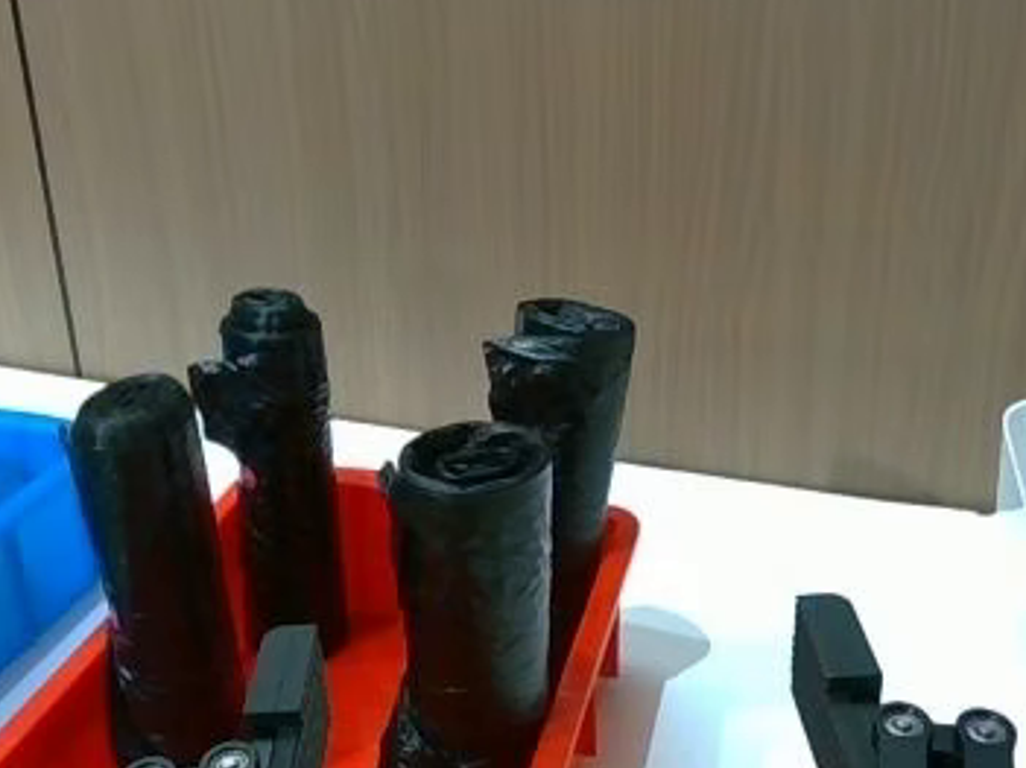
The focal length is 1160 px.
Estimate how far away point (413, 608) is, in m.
0.346
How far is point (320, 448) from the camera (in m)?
0.467
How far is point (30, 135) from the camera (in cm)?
70.5
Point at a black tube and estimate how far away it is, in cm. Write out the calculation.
Pixel: (176, 690)
Endpoints: (102, 579), (221, 562)
Size in pixels = √((221 - 102)² + (579 - 562)²) = 120 px
Physical size ≈ 3.8 cm
Distance = focal length · physical size / size in pixels = 1160 · 3.8 / 120 = 36.7 cm
